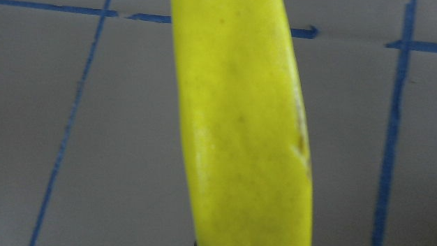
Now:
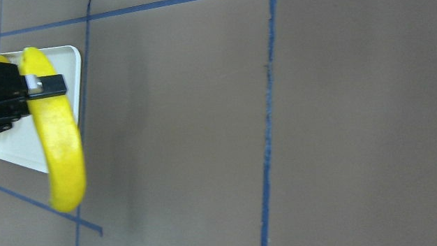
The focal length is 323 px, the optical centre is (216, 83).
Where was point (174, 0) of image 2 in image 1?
[27, 4]
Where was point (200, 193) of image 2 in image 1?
out of view
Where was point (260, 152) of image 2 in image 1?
[52, 157]
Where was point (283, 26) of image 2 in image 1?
[101, 52]
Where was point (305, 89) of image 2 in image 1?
[100, 109]
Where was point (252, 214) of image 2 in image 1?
[29, 214]
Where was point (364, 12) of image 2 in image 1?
[156, 57]
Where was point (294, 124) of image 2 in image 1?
[84, 138]
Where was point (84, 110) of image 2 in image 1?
out of view
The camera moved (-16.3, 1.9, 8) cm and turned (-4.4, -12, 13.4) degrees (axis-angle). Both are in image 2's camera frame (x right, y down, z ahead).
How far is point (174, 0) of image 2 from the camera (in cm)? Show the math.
Match in image 1: (27, 4)
Lens distortion: small
With the camera's turn undone = (27, 4) rotated by (4.4, 12, -13.4) degrees = (92, 22)
Shift in x = 92 - 174 = -82 px
Pixels from centre = 92 - 216 = -124 px
Depth = (focal length · move right - pixels from centre · move ahead) / shift = (323 · (-16.3) - (-124) · 8) / (-82) = (-5264.9 - (-992)) / (-82) = -4272.9 / (-82) = 52.1 cm
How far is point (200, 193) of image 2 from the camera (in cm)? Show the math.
Match in image 1: out of view, so can't triangulate
Depth ≈ 46.9 cm
